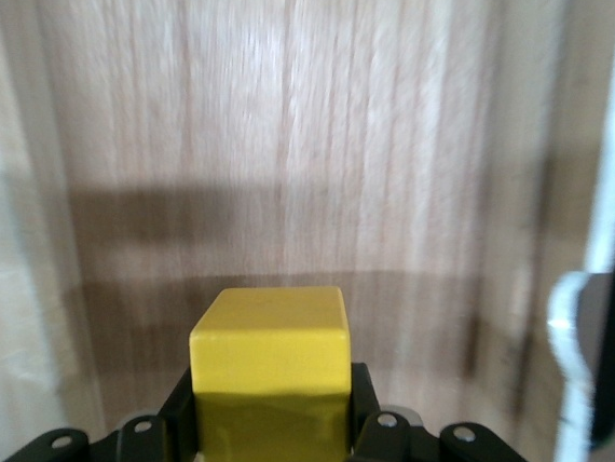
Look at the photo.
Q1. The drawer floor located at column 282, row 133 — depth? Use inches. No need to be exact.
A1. roughly 7 in

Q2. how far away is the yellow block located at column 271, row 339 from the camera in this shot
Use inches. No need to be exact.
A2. roughly 5 in

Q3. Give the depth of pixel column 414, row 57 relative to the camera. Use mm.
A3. roughly 180 mm

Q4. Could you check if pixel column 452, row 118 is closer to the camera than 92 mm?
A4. no

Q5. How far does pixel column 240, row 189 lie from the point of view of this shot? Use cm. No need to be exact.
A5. roughly 20 cm

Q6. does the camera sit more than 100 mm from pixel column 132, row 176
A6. yes

